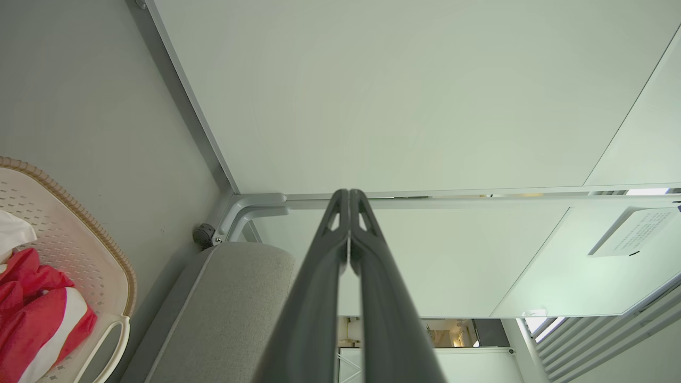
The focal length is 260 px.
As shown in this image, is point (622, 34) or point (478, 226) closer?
point (622, 34)

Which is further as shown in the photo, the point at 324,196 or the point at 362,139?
the point at 324,196

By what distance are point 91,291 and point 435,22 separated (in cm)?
78.6

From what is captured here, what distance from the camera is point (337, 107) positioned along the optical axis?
0.674 m

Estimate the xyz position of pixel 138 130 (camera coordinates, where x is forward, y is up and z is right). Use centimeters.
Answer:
(58.1, 12.2, -46.0)

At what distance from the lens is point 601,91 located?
60.4cm

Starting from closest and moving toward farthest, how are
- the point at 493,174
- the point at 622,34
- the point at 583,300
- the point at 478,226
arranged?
the point at 622,34
the point at 493,174
the point at 478,226
the point at 583,300

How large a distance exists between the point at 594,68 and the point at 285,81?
0.721 metres

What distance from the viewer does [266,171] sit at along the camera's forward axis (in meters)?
0.824

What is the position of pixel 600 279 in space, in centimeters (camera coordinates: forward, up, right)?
(113.7, -43.7, 118.7)

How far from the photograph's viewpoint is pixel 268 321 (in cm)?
54.9

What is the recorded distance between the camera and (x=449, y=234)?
98.3 cm

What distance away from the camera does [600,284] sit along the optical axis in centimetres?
116.6

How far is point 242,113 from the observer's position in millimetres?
694

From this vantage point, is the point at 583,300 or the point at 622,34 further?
the point at 583,300

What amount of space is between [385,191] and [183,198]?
60.8 cm

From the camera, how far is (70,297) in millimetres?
355

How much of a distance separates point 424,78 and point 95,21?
693mm

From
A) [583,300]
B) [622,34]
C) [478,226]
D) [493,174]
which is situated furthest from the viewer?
[583,300]

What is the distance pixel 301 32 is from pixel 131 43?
0.384m

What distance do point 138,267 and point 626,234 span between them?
1559mm

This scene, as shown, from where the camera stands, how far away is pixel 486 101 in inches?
25.34

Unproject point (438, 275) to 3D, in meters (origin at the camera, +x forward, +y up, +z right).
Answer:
(1.163, -0.410, 0.435)
